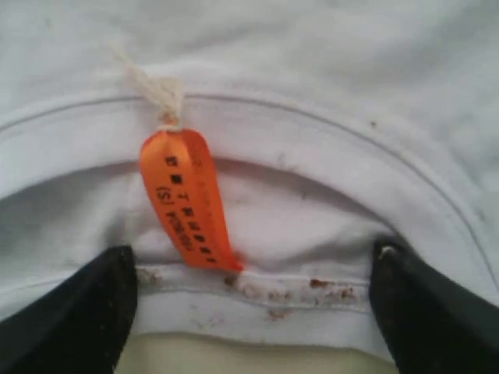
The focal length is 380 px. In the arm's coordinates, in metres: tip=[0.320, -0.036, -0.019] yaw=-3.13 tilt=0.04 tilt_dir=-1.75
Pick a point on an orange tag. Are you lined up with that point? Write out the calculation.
Orange tag: at (187, 199)
Going straight down, the gripper lands at: (253, 272)
Gap right in the picture ~ -0.018 m
Gap up in the picture ~ 0.030 m
Picture right, in the arm's axes = (cos(yaw), sin(yaw)) = (cos(-3.13), sin(-3.13)) = (-1.000, -0.012)
Picture up, in the arm's axes = (-sin(yaw), cos(yaw)) = (0.012, -1.000)
Move = gap right * picture right + gap up * picture up = -0.018 * (-1.000, -0.012) + 0.030 * (0.012, -1.000) = (0.018, -0.030) m
Target = tip + move = (0.320, -0.036) + (0.018, -0.030) = (0.338, -0.066) m
Distance to move = sqrt(0.018**2 + (-0.030)**2) = 0.035 m
Lined up (within 0.02 m)? 0.035 >= 0.02, so no
